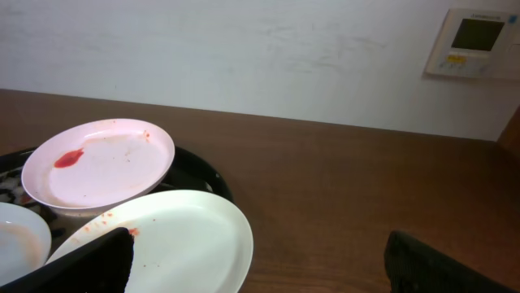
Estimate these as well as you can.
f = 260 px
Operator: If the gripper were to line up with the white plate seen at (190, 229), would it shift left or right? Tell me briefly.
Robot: My answer: left.
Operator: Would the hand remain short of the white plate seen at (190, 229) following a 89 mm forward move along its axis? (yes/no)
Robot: Yes.
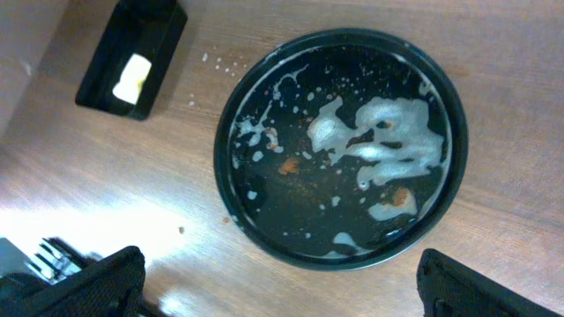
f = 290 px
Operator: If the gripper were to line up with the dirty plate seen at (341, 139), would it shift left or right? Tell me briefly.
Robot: My answer: right.
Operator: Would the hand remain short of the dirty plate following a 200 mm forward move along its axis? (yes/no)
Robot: Yes.
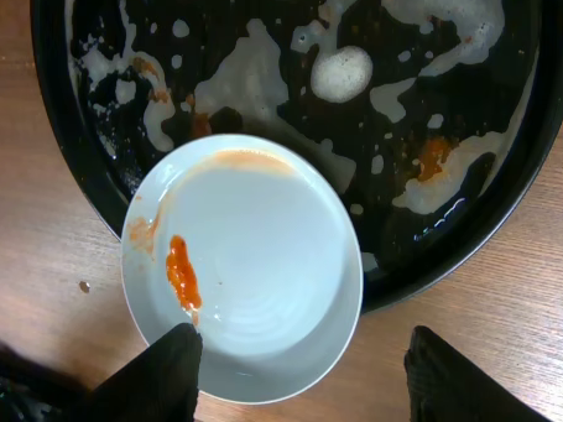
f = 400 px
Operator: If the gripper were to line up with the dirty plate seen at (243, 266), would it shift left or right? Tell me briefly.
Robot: My answer: left.
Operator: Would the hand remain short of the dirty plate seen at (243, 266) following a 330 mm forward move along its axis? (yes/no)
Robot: No.
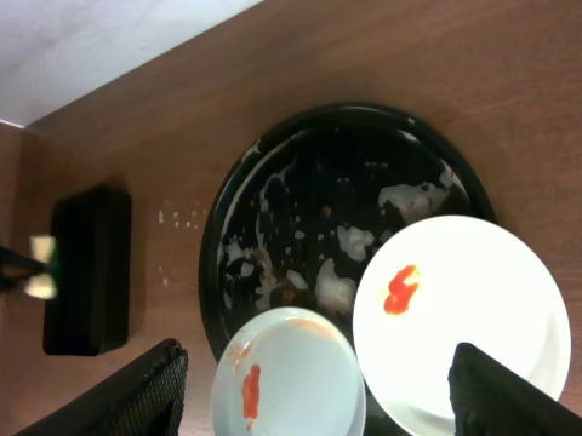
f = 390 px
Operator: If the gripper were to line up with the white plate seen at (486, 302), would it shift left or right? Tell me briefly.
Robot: My answer: right.
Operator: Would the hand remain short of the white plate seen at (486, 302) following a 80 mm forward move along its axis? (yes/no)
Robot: Yes.
